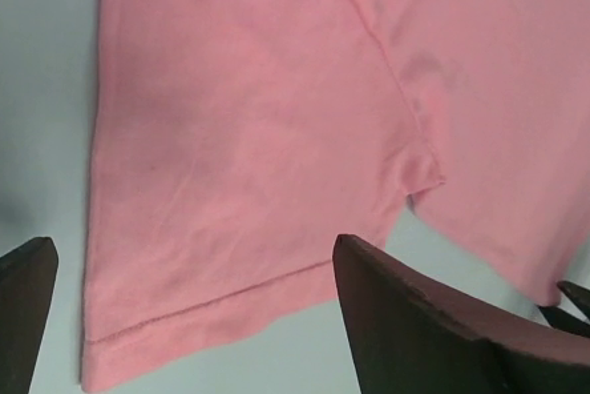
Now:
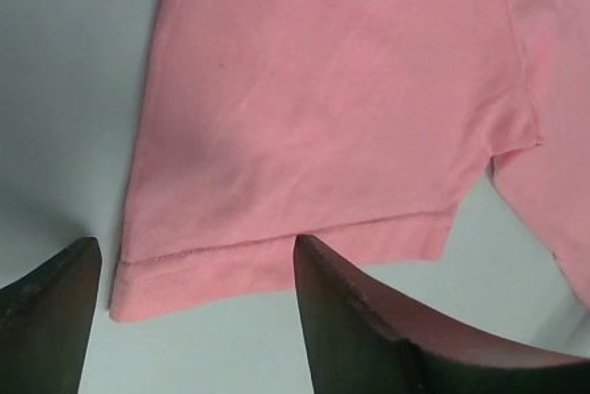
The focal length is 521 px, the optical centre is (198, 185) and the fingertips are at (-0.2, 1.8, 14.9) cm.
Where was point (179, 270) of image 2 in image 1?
[138, 339]
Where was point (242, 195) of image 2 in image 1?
[187, 267]
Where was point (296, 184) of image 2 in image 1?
[234, 249]
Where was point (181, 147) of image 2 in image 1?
[128, 237]
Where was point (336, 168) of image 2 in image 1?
[268, 230]
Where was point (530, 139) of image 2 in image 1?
[434, 179]
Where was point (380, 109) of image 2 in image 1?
[299, 175]
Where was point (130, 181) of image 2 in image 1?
[87, 273]
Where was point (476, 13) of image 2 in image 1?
[368, 86]
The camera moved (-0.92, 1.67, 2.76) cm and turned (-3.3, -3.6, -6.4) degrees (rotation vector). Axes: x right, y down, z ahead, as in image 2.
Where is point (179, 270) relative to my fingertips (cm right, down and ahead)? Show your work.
In image 1: (138, 339)
Lens distortion: small
Corrected for the turn = (138, 339) rotated by (3.3, 3.6, 6.4) degrees = (157, 300)
Disparity in y = 300 - 270 = 30 px
Pixels from centre = 300 - 185 = 115 px
Depth = (focal length * move down - pixels from centre * move ahead) / disparity = (521 * 1.67 - 115 * 2.76) / 30 = (870.07 - 317.4) / 30 = 552.67 / 30 = 18.4 cm
Right of the camera = (x - centre x) * depth / focal length = (179 - 198) * 18.4 / 521 = -0.7 cm
Down from the camera = (y - centre y) * depth / focal length = (270 - 185) * 18.4 / 521 = 3.0 cm
From the fingertips = (right, down, depth) - fingertips = (-0.7, 3.0, 18.4) - (-0.2, 1.8, 14.9) = (-0.5, 1.2, 3.5) cm
Between the fingers? no
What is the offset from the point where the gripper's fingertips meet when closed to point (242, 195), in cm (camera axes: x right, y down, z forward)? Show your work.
In image 1: (187, 267)
Lens distortion: small
Corrected for the turn = (187, 267) rotated by (3.3, 3.6, 6.4) degrees = (212, 237)
Disparity in y = 237 - 195 = 42 px
Pixels from centre = 237 - 185 = 52 px
Depth = (focal length * move down - pixels from centre * move ahead) / disparity = (521 * 1.67 - 52 * 2.76) / 42 = (870.07 - 143.52) / 42 = 726.55 / 42 = 17.3 cm
Right of the camera = (x - centre x) * depth / focal length = (242 - 198) * 17.3 / 521 = 1.5 cm
Down from the camera = (y - centre y) * depth / focal length = (195 - 185) * 17.3 / 521 = 0.3 cm
From the fingertips = (right, down, depth) - fingertips = (1.5, 0.3, 17.3) - (-0.2, 1.8, 14.9) = (1.7, -1.5, 2.4) cm
Between the fingers? no
